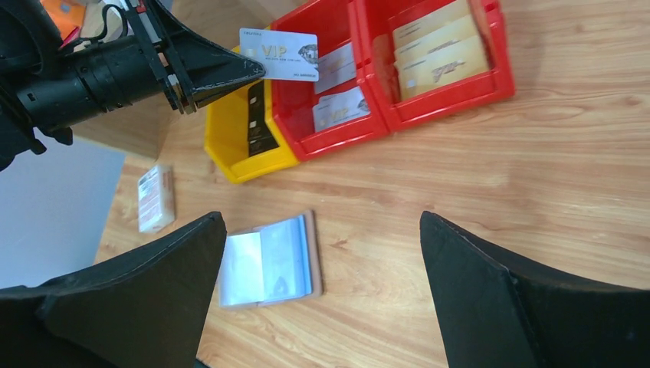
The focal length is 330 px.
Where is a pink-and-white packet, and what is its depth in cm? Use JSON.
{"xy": [155, 198], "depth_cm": 57.3}
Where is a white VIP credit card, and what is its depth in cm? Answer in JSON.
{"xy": [278, 54], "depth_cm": 36.1}
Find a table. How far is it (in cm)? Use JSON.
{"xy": [322, 218], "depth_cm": 40.5}
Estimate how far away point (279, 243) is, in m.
0.42
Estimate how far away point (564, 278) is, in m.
0.07
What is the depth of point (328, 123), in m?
0.42
